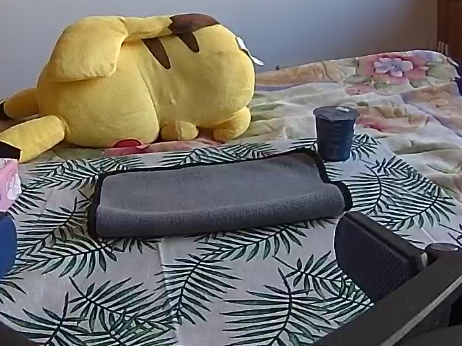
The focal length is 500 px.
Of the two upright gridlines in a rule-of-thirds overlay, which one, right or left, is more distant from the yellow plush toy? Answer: right
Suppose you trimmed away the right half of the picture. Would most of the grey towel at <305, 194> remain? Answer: no
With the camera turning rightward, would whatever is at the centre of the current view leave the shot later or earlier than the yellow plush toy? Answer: later
